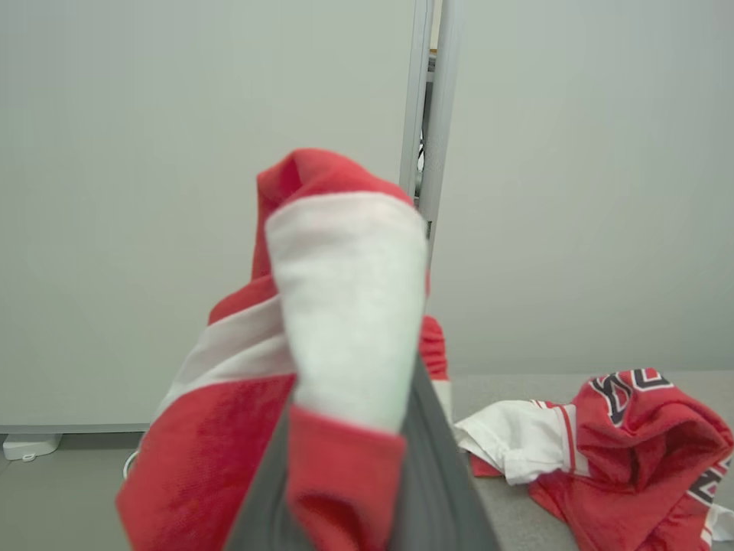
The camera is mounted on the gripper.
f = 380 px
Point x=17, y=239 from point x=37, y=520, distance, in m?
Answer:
0.478 meters
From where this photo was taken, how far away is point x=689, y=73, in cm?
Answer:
64.3 centimeters
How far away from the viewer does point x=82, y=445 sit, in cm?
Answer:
77.1 centimeters
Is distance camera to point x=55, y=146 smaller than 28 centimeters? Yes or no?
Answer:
No
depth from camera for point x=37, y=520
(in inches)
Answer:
23.8 inches
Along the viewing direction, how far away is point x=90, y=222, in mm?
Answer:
604 millimeters
